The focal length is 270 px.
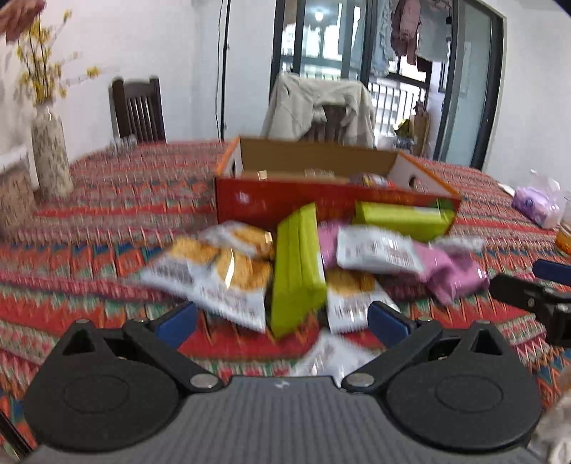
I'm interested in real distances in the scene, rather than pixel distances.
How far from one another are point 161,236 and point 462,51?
2.900 meters

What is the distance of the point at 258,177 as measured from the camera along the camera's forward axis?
11.10 inches

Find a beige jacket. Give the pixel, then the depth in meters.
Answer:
(318, 106), 1.178 meters

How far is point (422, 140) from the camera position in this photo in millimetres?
3473

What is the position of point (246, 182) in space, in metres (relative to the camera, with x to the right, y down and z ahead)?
(-0.040, -0.060, 0.283)

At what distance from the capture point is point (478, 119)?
207.7 cm

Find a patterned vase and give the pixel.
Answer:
(49, 153)

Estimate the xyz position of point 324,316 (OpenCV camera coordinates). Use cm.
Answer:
(3.5, 6.6, 21.7)

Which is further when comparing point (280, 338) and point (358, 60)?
point (358, 60)

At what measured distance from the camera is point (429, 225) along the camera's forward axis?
292 millimetres

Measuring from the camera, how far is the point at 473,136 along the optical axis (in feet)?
7.149

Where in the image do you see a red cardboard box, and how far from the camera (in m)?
(285, 199), 0.296 m

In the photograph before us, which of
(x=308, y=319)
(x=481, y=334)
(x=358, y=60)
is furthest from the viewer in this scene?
(x=358, y=60)

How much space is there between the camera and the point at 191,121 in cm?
175.7

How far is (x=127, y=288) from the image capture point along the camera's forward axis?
0.720 ft

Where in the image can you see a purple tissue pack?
(535, 207)

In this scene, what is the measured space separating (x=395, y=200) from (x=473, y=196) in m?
0.411

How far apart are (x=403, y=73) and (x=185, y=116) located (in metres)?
3.312

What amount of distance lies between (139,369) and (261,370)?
129 millimetres

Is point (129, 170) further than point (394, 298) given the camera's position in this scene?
Yes

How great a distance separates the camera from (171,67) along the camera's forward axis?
46.87 inches
